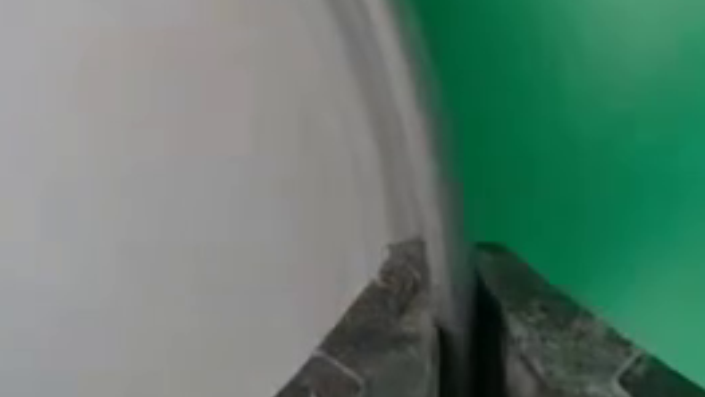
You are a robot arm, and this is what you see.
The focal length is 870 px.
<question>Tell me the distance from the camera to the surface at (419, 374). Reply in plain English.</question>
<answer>The surface at (419, 374) sits about 7.0 cm away.</answer>
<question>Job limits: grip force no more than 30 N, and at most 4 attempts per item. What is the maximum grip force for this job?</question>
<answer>30 N</answer>
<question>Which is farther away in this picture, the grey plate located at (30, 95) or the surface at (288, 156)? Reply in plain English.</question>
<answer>The grey plate located at (30, 95) lies farther out.</answer>
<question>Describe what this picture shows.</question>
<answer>Two dark, worn gripper fingers are at the curved rim of a pale grey, dish-like object, with a blurry green area to the right.</answer>
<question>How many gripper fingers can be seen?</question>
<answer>Two gripper fingers can be seen.</answer>
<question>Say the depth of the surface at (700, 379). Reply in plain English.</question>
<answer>Estimated at 15.7 cm.</answer>
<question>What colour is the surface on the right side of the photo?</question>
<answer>Green</answer>
